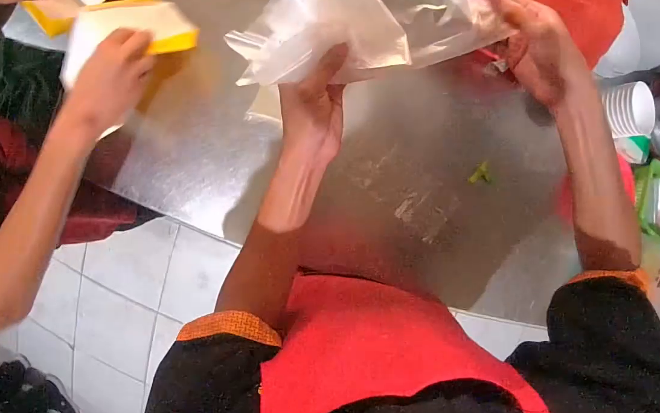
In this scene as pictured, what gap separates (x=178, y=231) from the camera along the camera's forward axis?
1400 millimetres

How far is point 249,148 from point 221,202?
9.3 cm

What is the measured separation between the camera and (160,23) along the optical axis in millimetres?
427

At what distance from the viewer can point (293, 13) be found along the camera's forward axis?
302 mm

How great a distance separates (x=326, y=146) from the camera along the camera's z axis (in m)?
0.362

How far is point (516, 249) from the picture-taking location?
60.6 centimetres

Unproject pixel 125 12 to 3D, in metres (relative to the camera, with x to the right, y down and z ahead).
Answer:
(-0.292, -0.260, 0.408)

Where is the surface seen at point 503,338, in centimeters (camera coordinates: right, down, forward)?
(85.1, 68.0, 163.4)

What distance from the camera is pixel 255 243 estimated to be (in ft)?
1.235

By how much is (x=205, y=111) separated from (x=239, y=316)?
32.9 cm

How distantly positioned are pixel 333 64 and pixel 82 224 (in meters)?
0.661

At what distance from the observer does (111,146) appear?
1.966ft

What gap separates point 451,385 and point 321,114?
0.255 meters

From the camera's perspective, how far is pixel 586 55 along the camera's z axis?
39.2 centimetres

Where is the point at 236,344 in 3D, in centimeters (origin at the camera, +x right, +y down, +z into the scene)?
(-9.4, 14.0, 35.0)

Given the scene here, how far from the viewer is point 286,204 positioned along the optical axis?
36.8cm
